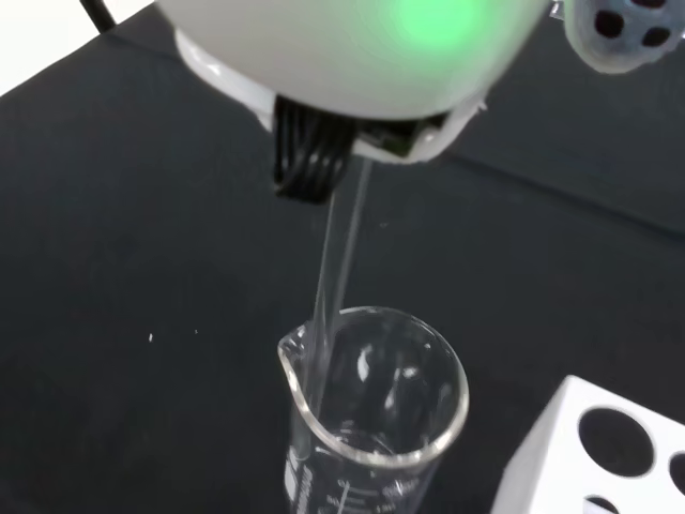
The spot at (x=60, y=245) is how far from the camera?
40.2cm.
I want to know how far the spot at (x=111, y=166) is from the spot at (x=557, y=311).
31.3cm.
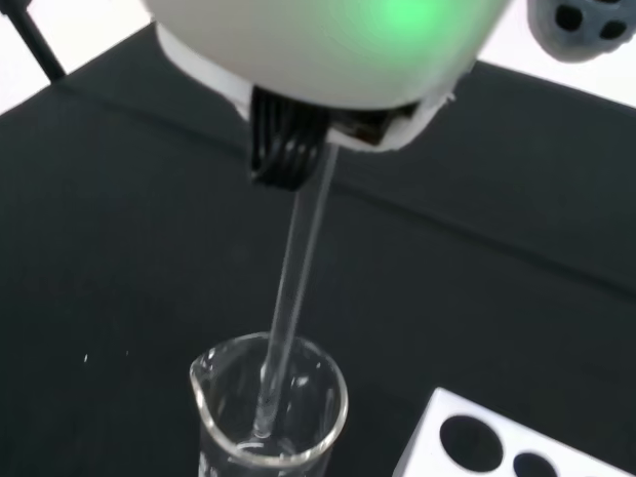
The spot at (x=587, y=323) is how far from the camera?
47.7cm.
I want to know how far the spot at (x=449, y=232) is from the spot at (x=287, y=452).
25.9cm.
